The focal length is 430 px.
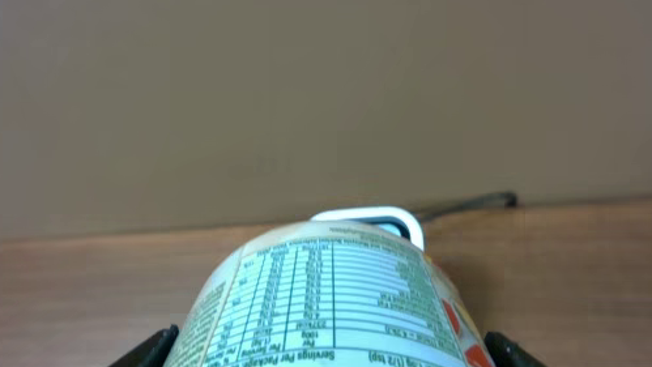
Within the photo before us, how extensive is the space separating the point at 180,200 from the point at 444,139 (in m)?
0.262

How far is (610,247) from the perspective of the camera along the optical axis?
1.088 feet

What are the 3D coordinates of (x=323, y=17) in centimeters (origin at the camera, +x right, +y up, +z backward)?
(-0.2, 10.3, -26.7)

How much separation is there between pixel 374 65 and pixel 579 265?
0.225m

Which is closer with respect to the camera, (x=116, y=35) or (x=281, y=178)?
(x=116, y=35)

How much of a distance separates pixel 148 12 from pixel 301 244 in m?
0.251

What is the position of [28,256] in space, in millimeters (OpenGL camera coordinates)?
(-354, -87, -503)

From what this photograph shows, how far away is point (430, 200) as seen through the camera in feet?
1.259

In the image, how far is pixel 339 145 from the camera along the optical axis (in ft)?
1.137

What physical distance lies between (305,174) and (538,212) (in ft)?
0.685

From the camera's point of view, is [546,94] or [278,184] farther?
[278,184]

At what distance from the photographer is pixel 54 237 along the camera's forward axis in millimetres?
509

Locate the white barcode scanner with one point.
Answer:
[370,218]

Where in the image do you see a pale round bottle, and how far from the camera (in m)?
(326, 308), 0.070 m

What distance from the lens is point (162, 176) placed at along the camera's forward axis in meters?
0.402

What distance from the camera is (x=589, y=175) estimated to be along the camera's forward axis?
0.337 m

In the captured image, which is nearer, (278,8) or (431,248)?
(278,8)

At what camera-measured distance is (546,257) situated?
1.113 feet

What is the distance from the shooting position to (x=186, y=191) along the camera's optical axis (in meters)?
0.415
